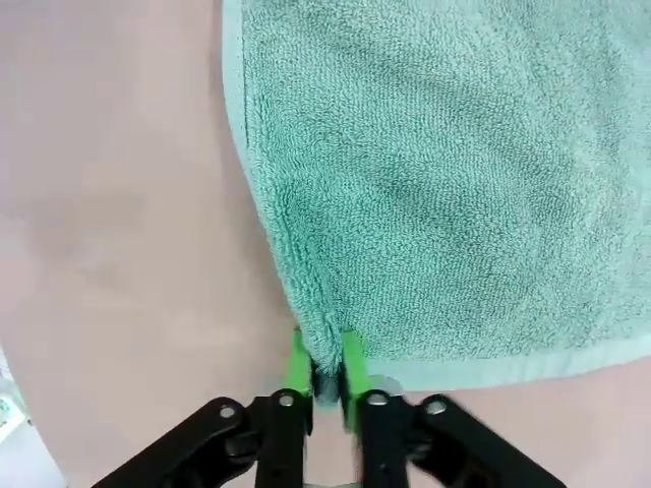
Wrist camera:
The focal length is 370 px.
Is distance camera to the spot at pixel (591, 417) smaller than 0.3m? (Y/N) Y.
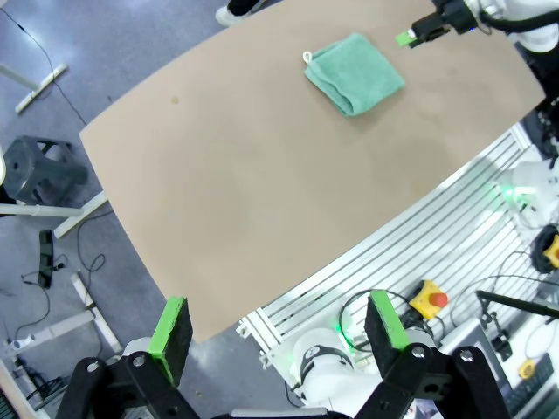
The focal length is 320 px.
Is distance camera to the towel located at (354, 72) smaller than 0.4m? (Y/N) N.
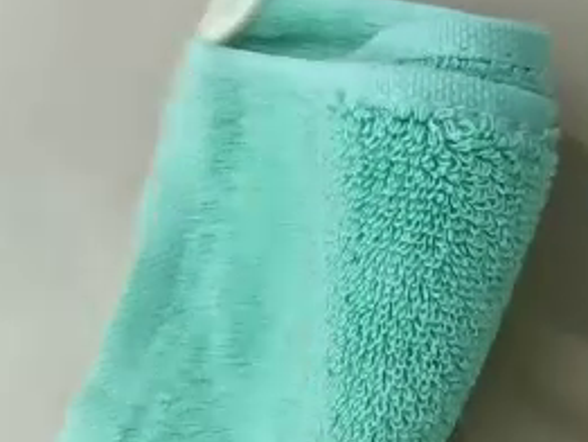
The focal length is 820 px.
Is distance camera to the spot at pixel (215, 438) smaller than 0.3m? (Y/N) Y.
